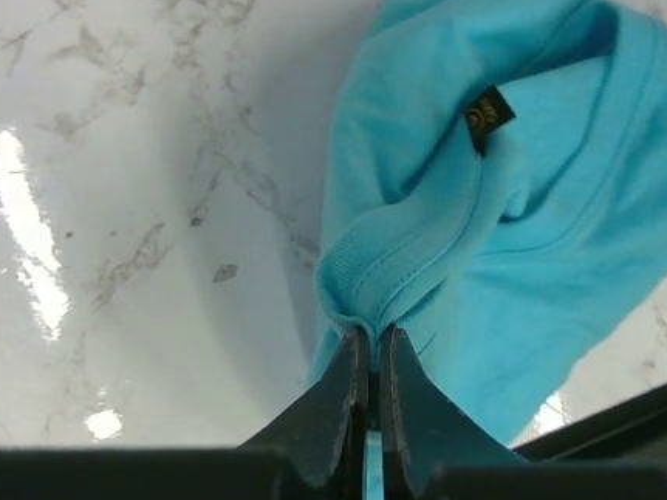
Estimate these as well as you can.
Question: Is the spot at column 574, row 20 in excess of 10 cm from the lens? Answer yes or no.
Answer: yes

Question: What's the depth of the spot at column 647, row 380 in this frame, in centimeters?
Answer: 33.9 cm

Question: Please identify which of the spot at column 463, row 440 and the spot at column 658, row 217 is nearest the camera.
Answer: the spot at column 463, row 440

Question: Guess how far the spot at column 653, row 260 is from the lens. (Unit: centimeters)
Answer: 26.0 cm

Question: What is the distance between the camera and the spot at column 76, row 245, in centimeters?
Answer: 23.2 cm

Question: What is the distance between the spot at column 463, row 440 and the spot at column 539, row 344, measured point to point, in centimeters?
Answer: 19.5 cm

Question: Along the viewing direction, how far away is the spot at column 539, row 344, in centimeters?
Answer: 26.1 cm

